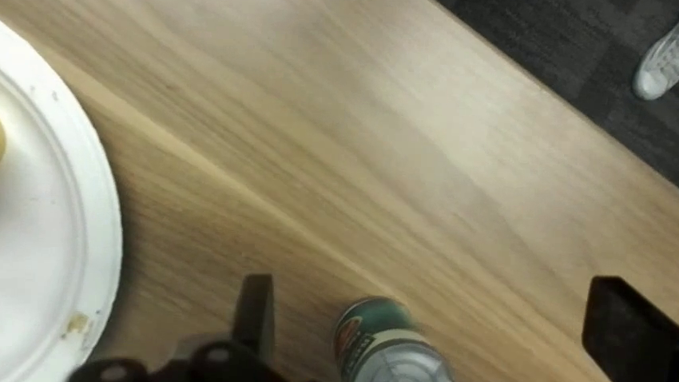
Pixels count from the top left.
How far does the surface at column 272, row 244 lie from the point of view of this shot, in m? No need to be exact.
0.29 m
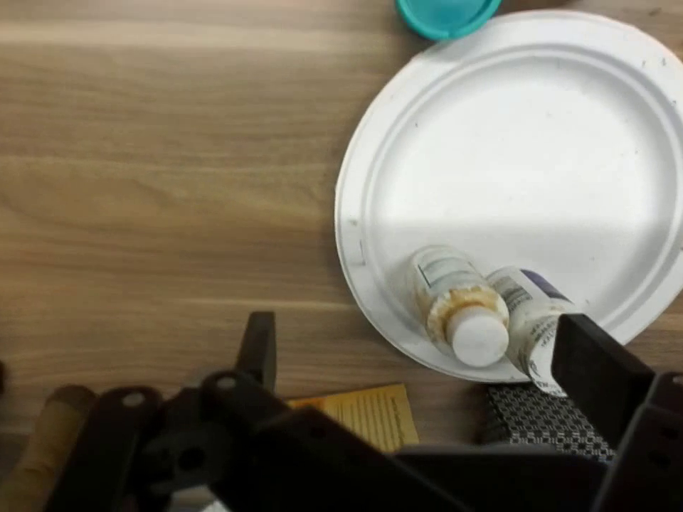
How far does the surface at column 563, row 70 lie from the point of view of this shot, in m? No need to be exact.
0.29 m
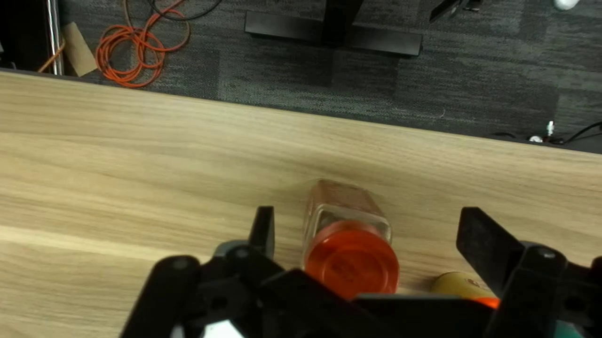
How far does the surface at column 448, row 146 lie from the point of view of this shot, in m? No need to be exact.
0.25 m
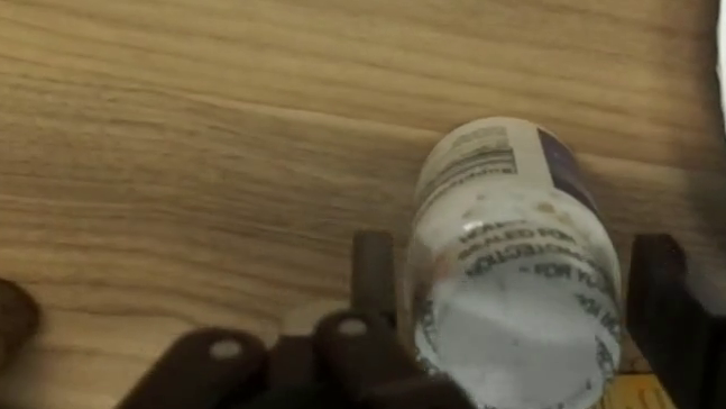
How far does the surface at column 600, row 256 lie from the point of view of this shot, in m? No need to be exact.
0.16 m
